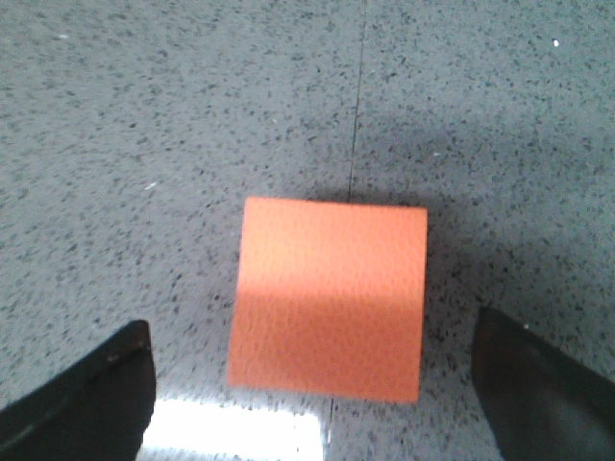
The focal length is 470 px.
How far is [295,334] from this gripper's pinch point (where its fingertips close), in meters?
0.03

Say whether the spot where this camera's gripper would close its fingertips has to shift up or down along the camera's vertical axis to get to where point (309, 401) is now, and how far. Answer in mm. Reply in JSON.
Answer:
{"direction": "down", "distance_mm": 45}

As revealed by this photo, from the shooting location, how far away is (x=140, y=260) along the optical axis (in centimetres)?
21.5

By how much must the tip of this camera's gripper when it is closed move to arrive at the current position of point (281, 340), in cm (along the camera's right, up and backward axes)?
(-1.0, -0.4, -2.5)

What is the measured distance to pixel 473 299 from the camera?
0.667ft

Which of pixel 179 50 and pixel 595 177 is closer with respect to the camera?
pixel 595 177

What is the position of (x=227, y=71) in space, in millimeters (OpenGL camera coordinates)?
(-41, 73, -233)

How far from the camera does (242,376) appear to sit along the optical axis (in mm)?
141

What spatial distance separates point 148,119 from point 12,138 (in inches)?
2.64

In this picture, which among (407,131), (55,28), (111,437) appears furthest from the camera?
(55,28)

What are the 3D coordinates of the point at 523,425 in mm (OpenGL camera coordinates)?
(41, -40, -93)

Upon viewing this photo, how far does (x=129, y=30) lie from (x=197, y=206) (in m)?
0.10

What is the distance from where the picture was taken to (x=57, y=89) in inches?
9.29

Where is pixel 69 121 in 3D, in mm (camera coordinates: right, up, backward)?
(-118, 48, -232)

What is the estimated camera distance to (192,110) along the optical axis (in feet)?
0.75

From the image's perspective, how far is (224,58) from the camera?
23.4cm

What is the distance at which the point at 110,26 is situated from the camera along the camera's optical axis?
0.794 feet

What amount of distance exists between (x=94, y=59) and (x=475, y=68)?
0.615 feet

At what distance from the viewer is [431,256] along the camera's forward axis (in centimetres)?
20.8

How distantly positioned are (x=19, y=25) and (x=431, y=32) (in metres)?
0.21

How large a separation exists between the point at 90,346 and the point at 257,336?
0.11 metres

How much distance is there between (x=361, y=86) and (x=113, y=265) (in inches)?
5.62

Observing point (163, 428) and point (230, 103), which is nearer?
point (163, 428)

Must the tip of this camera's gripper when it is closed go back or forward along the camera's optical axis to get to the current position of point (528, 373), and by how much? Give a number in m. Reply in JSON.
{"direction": "back", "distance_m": 0.027}

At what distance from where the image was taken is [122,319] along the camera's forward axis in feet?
0.69

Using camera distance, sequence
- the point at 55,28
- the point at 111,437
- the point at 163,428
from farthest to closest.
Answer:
the point at 55,28 > the point at 163,428 > the point at 111,437

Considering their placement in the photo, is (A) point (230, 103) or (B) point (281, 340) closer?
(B) point (281, 340)
